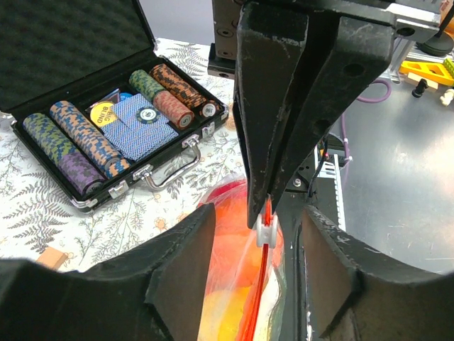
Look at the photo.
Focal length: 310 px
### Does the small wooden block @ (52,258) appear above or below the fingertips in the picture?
below

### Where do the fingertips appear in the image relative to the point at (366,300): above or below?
above

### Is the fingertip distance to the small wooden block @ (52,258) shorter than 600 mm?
yes

